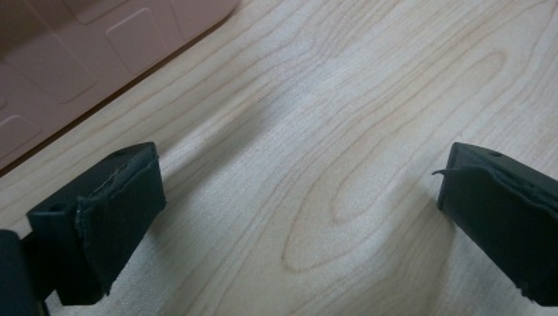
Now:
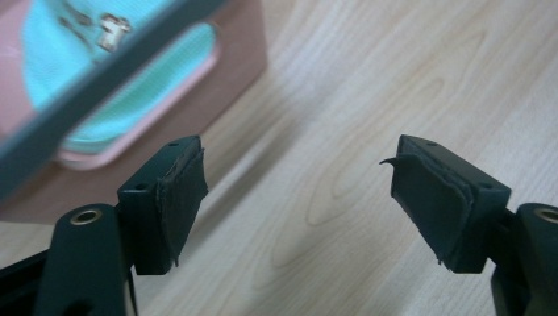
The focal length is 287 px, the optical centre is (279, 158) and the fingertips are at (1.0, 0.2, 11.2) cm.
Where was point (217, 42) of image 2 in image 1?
out of view
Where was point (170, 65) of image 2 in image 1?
out of view
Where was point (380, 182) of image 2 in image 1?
[416, 197]
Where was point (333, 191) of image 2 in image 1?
[333, 210]
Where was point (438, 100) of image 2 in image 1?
[500, 81]
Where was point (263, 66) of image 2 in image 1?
[236, 5]
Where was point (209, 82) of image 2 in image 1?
out of view
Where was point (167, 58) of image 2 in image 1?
out of view
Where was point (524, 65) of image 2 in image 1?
out of view
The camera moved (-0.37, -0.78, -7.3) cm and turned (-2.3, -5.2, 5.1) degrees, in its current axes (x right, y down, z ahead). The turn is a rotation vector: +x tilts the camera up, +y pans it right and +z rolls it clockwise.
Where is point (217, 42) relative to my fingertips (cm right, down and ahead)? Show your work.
Match in image 1: out of view, so can't triangulate
Depth ≈ 14.1 cm
Right of the camera = (x - centre x) × depth / focal length = (217 - 279) × 14.1 / 287 = -3.0 cm
Down from the camera = (y - centre y) × depth / focal length = (42 - 158) × 14.1 / 287 = -5.7 cm
From the fingertips = (right, down, depth) - fingertips = (-3.0, -5.7, 14.1) - (1.0, 0.2, 11.2) = (-4.0, -5.9, 2.9) cm
Between the fingers? no
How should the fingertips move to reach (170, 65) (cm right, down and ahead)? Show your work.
Match in image 1: out of view, so can't triangulate
Depth ≈ 17.6 cm
Right of the camera = (x - centre x) × depth / focal length = (170 - 279) × 17.6 / 287 = -6.7 cm
Down from the camera = (y - centre y) × depth / focal length = (65 - 158) × 17.6 / 287 = -5.7 cm
From the fingertips = (right, down, depth) - fingertips = (-6.7, -5.7, 17.6) - (1.0, 0.2, 11.2) = (-7.7, -5.9, 6.4) cm
Between the fingers? no
